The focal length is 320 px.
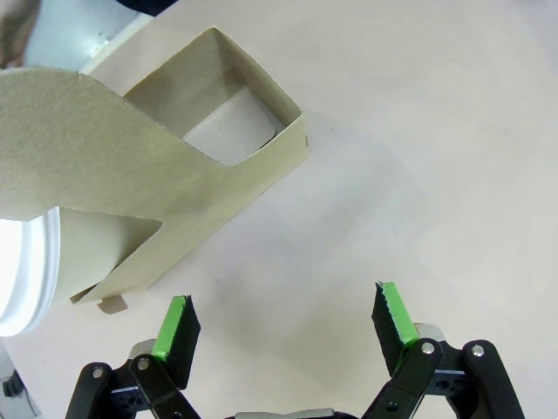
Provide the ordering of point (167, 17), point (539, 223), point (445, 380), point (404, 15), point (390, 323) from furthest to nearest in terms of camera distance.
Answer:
point (167, 17) → point (404, 15) → point (539, 223) → point (390, 323) → point (445, 380)

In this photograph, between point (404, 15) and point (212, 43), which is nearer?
point (212, 43)

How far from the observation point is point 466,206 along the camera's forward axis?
22.5 cm

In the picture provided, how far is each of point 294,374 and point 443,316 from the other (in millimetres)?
128

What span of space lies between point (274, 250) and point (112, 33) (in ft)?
5.084

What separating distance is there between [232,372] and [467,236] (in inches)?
8.71

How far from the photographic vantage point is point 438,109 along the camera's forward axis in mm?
234

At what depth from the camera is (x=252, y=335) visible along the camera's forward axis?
0.781 ft

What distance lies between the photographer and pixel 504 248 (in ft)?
0.710

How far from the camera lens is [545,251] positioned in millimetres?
209

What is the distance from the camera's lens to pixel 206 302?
0.246m

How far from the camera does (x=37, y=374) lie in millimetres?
265

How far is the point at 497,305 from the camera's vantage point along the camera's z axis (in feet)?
0.698

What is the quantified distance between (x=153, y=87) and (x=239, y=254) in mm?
140

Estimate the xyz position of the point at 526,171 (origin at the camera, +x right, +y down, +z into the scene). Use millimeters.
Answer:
(220, -38, 218)

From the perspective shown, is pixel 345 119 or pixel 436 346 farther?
pixel 345 119

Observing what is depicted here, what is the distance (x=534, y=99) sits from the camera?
22.1 centimetres

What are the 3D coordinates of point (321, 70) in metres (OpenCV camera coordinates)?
(0.036, -0.123, 0.250)

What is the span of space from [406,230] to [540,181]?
147 mm

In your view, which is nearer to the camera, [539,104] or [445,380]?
[445,380]

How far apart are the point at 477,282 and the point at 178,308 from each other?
0.738 ft

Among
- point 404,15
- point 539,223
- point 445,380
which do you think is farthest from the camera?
point 404,15

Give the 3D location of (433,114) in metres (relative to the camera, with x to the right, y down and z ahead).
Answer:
(0.130, -0.083, 0.234)
